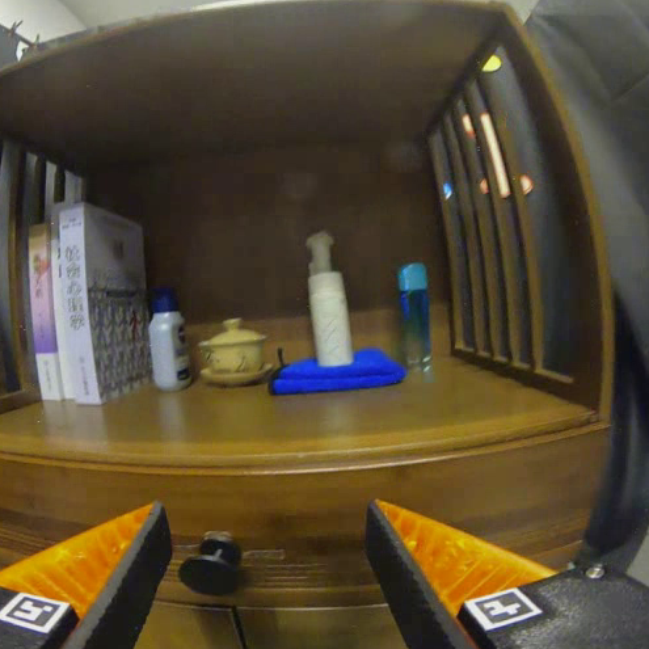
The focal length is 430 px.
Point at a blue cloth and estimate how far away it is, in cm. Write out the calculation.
Location: (374, 370)
Edges: (273, 379), (398, 364)
Size in the image = sqrt((398 - 273)^2 + (379 - 364)^2) = 126 px
Physical size: about 13.1 cm
Distance = focal length * physical size / size in the image = 430 * 13.1 / 126 = 44.7 cm
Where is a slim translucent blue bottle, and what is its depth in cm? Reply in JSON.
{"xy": [414, 278], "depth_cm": 48.7}
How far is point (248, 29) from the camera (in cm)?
27.5
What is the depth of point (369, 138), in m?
0.554
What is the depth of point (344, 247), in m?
0.592
